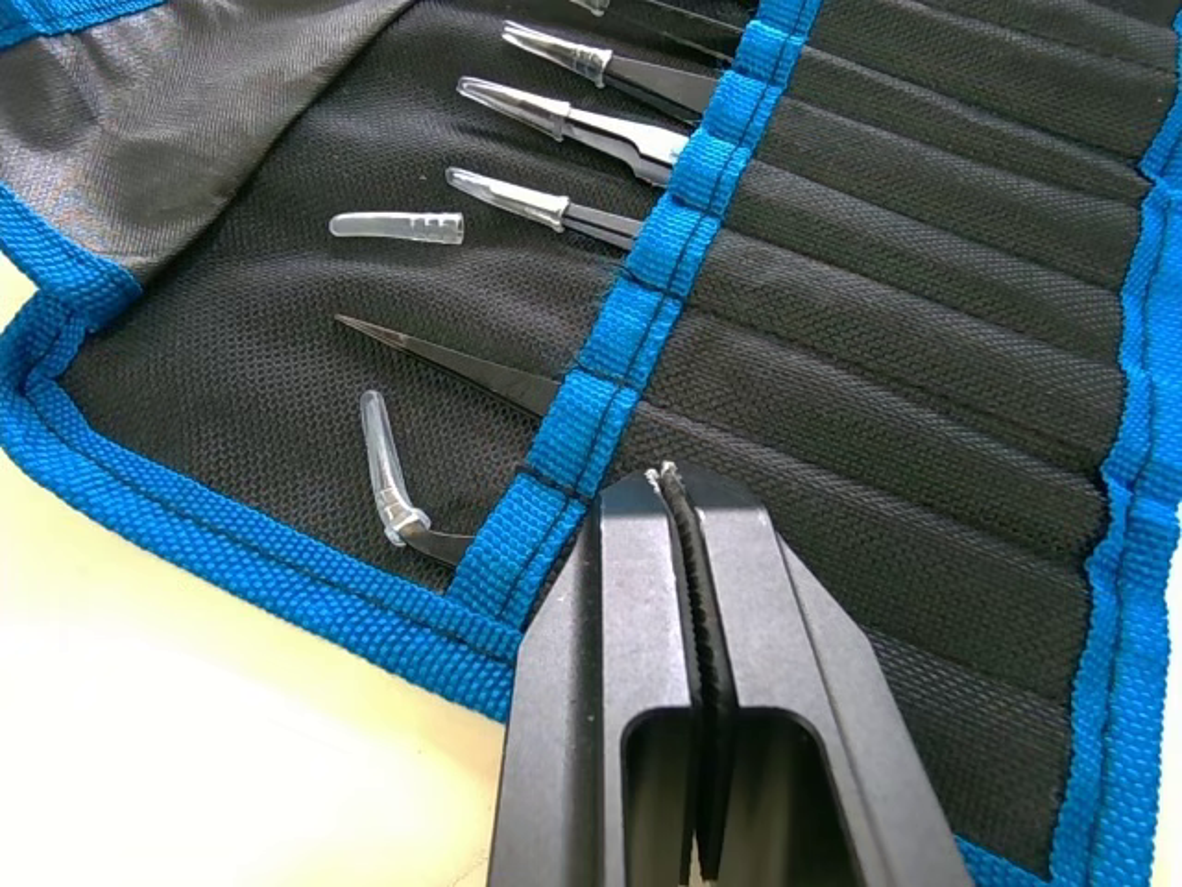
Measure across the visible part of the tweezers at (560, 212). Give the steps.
Physical size ≈ 3.7 cm
Edges: (445, 174), (634, 238)
Size in the image = √((634 - 445)² + (238 - 174)²) = 200 px
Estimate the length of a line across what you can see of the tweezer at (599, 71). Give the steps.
Physical size ≈ 3.7 cm
Edges: (530, 53), (709, 102)
Size in the image = √((709 - 530)² + (102 - 53)²) = 186 px
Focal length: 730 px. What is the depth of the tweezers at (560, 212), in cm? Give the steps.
Depth = focal length × physical size / size in the image = 730 × 3.7 / 200 = 13.5 cm
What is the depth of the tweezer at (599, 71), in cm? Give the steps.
Depth = focal length × physical size / size in the image = 730 × 3.7 / 186 = 14.5 cm
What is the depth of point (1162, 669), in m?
0.094
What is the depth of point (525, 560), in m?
0.100
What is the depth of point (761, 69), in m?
0.140
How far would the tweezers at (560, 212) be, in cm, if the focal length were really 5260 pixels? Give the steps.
Depth = focal length × physical size / size in the image = 5260 × 3.7 / 200 = 97.3 cm
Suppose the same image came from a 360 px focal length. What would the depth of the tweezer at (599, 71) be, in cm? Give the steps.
Depth = focal length × physical size / size in the image = 360 × 3.7 / 186 = 7.2 cm
